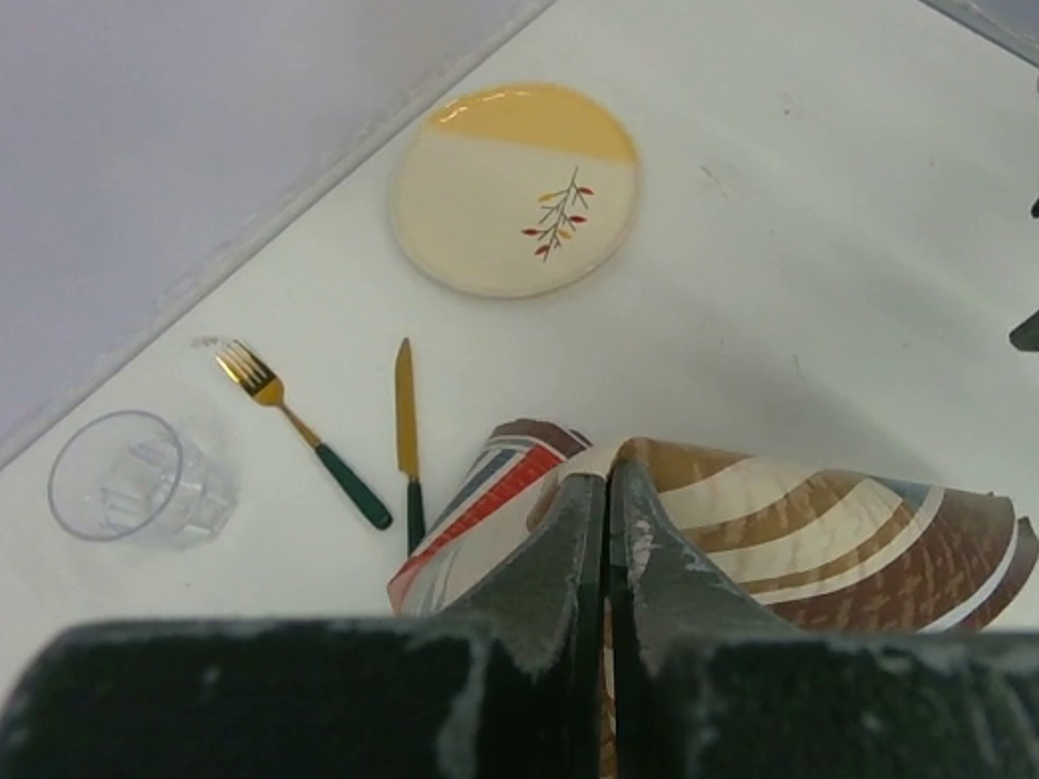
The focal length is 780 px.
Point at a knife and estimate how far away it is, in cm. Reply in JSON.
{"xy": [406, 420], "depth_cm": 58.0}
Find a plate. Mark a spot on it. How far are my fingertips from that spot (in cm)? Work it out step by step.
Where the fingertips would meet: at (608, 470), depth: about 14.9 cm
Plate: at (517, 181), depth: about 65.3 cm
Ahead = object depth - fingertip depth = 65.3 - 14.9 = 50.4 cm
Right of the fingertips: about -8.5 cm
Down from the fingertips: about -17.8 cm
Total distance = sqrt(ahead^2 + right^2 + down^2) = sqrt(50.4^2 + (-8.5)^2 + (-17.8)^2) = 54.1 cm
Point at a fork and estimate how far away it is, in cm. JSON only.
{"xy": [243, 366], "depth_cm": 60.0}
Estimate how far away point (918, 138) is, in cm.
65.7
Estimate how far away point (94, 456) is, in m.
0.500
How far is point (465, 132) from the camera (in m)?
0.673
